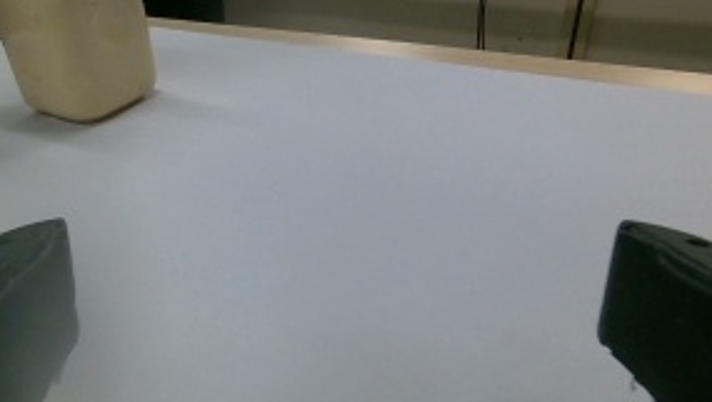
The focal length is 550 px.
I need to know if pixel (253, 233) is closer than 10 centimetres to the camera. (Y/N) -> N.
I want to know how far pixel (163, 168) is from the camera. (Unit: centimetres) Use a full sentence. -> The distance between the lens and pixel (163, 168) is 30.7 centimetres.
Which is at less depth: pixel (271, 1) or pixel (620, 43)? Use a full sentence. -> Depth-wise, of pixel (271, 1) and pixel (620, 43), the nearer is pixel (620, 43).
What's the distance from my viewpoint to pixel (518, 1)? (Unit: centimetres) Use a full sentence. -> In camera coordinates, pixel (518, 1) has a depth of 141.1 centimetres.
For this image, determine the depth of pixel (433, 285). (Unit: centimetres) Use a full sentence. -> The camera sees pixel (433, 285) at a depth of 22.3 centimetres.
